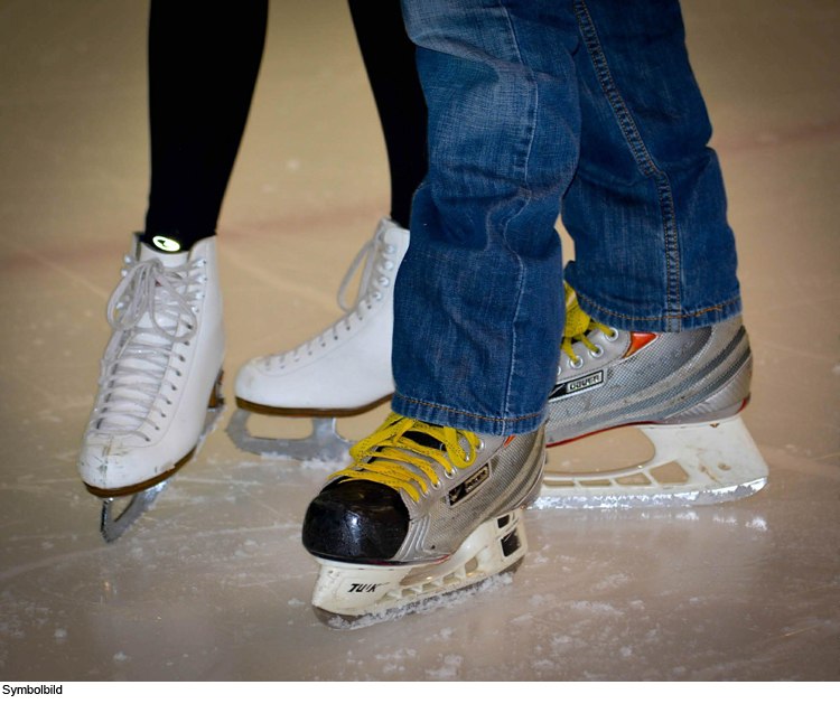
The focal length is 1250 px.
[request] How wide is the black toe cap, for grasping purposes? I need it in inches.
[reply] approximately 3.6 inches
